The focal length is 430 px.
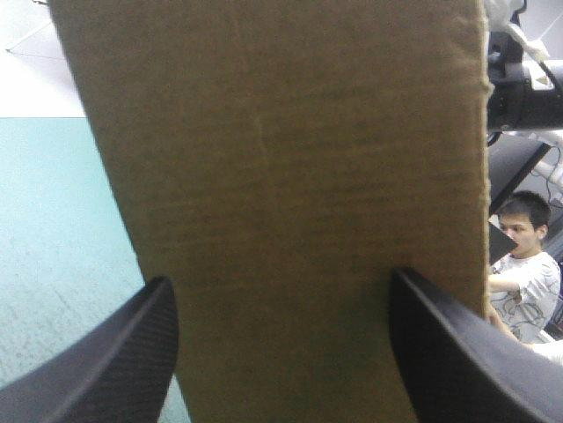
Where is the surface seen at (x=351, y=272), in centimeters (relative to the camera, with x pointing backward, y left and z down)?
(-12.4, -2.1, 2.4)

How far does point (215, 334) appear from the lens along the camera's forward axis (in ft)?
0.440

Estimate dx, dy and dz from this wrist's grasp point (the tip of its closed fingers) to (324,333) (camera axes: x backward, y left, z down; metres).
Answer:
(-0.010, -0.012, 0.011)

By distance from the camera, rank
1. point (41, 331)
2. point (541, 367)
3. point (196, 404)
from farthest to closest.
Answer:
point (41, 331) → point (196, 404) → point (541, 367)

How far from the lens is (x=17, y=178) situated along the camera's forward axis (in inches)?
20.99

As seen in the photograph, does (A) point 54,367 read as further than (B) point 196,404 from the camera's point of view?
No

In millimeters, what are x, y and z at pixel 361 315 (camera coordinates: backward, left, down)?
(-127, -24, 37)

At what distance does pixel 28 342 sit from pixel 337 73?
15.30 inches

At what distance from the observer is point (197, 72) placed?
0.365ft

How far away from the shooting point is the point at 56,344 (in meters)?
0.392

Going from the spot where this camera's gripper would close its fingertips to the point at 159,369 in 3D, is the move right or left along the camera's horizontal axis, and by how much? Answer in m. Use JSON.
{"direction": "left", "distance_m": 0.029}

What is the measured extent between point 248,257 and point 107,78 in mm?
61

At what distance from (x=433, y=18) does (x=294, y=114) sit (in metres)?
0.039

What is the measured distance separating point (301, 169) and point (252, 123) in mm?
18

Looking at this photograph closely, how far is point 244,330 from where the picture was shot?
5.22 inches

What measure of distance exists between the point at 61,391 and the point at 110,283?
1.474 feet

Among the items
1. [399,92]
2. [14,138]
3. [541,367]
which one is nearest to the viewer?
[541,367]

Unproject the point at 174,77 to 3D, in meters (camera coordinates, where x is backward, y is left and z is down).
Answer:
(-0.112, 0.026, -0.029)

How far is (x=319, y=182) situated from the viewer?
0.117 meters

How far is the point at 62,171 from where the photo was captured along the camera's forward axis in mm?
595

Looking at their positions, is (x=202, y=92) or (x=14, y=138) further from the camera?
(x=14, y=138)

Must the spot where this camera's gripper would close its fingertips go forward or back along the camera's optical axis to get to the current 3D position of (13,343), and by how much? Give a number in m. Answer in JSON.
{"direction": "forward", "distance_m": 0.250}

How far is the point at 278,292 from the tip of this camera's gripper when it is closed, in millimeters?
8

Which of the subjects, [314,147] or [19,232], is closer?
[314,147]

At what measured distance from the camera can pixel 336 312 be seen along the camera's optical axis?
0.128 m

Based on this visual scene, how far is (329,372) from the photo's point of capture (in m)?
0.134
